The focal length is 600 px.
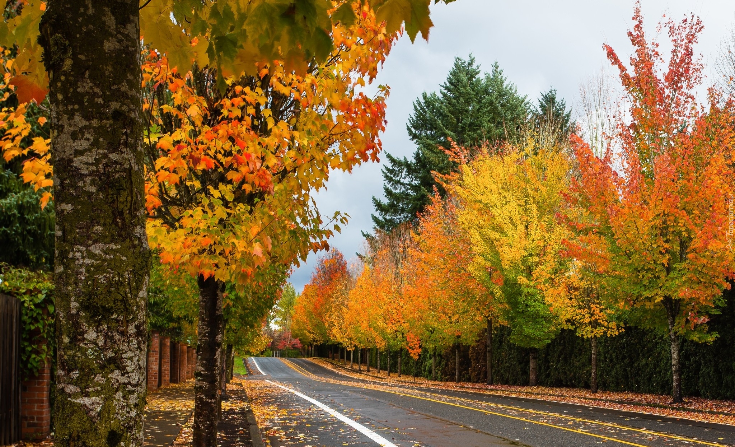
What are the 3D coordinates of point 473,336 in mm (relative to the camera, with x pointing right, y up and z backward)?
(5482, -5826, -30859)

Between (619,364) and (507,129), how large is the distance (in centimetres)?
2889

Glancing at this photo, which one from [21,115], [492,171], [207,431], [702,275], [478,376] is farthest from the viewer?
[478,376]

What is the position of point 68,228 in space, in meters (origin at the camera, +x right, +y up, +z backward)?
(-1.32, -0.02, -2.63)

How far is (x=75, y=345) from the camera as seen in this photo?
2.57 meters

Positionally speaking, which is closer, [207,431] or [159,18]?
[159,18]

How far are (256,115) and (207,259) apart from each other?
97.4 inches

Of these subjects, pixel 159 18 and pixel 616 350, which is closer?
pixel 159 18

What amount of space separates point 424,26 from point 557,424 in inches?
481

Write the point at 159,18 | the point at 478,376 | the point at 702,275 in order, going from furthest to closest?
1. the point at 478,376
2. the point at 702,275
3. the point at 159,18

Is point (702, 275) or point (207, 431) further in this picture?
point (702, 275)

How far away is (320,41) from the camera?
2.74 metres

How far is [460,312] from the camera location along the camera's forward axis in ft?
90.9

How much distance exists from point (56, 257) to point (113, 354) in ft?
1.69

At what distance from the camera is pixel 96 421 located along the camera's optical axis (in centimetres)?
255

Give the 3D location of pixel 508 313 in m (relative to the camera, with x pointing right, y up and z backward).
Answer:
(6.04, -3.88, -25.61)

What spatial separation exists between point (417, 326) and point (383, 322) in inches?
354

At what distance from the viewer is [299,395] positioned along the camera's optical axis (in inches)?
942

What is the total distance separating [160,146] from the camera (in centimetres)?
673

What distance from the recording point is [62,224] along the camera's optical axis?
8.66 ft

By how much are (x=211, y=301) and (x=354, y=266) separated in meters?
58.7

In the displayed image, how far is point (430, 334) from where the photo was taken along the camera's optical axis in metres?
36.1

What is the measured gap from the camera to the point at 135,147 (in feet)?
9.21
